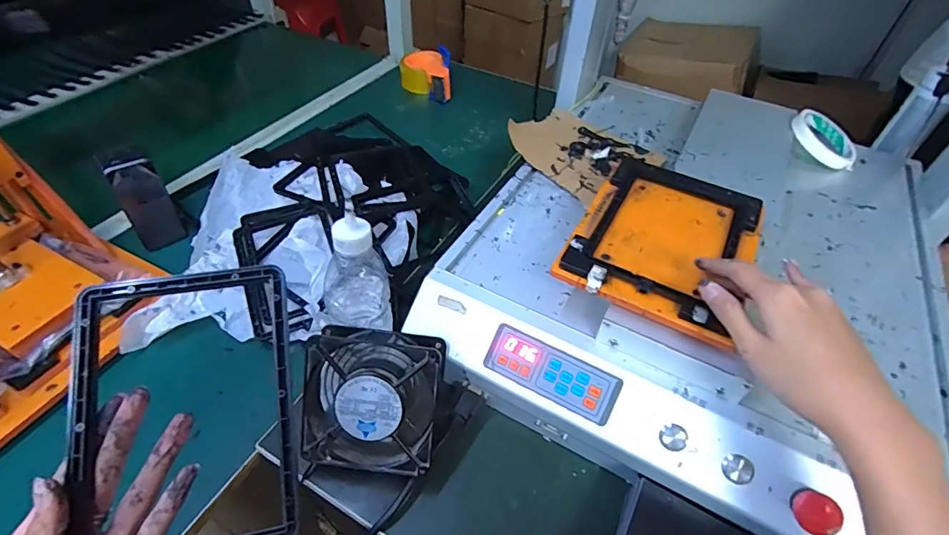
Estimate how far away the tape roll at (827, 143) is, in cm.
62.1
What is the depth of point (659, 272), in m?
0.422
